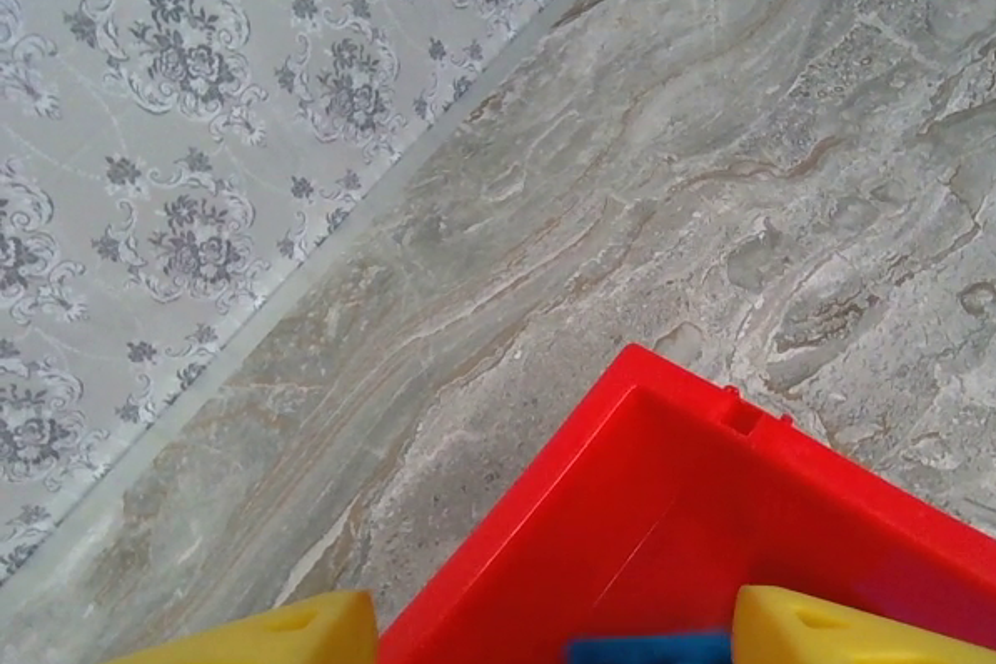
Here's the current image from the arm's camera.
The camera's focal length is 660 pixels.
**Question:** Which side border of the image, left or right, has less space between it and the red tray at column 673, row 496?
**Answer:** right

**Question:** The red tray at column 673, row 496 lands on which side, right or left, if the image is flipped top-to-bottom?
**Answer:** right

